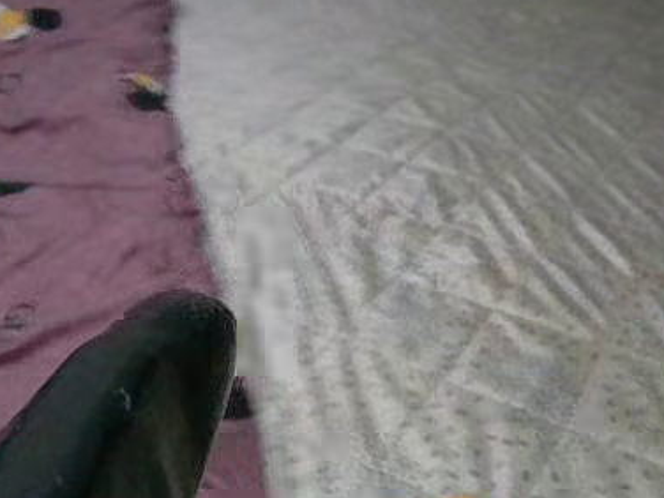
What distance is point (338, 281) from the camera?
636 mm

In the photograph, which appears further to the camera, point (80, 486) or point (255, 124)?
point (255, 124)

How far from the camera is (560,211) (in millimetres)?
721

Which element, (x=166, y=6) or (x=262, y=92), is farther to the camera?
(x=166, y=6)

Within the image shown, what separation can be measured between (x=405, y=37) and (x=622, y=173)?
18.35 inches

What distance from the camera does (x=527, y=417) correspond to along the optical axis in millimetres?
498

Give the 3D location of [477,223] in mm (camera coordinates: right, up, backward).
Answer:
(144, 24, -705)

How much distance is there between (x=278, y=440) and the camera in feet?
1.616

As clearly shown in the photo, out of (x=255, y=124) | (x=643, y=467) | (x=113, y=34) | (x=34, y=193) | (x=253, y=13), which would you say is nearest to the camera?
(x=643, y=467)

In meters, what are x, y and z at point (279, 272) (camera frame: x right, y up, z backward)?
(-0.044, -0.023, -0.648)

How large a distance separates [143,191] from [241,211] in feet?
0.305

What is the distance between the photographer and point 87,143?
2.609 feet

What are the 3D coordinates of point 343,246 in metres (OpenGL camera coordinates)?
(0.012, 0.001, -0.679)

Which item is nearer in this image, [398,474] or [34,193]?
[398,474]

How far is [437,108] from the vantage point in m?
0.919

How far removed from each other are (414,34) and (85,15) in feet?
1.561

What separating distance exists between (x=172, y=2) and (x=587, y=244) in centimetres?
80.1

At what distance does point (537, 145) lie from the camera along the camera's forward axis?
83.8cm

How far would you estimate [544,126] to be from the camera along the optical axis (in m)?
0.878

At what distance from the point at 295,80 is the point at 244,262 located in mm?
406

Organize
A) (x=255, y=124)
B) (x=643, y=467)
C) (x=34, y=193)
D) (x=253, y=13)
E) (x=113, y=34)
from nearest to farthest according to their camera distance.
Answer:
(x=643, y=467)
(x=34, y=193)
(x=255, y=124)
(x=113, y=34)
(x=253, y=13)

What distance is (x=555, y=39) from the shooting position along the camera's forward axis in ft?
3.738

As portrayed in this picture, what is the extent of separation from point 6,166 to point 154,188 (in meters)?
0.158
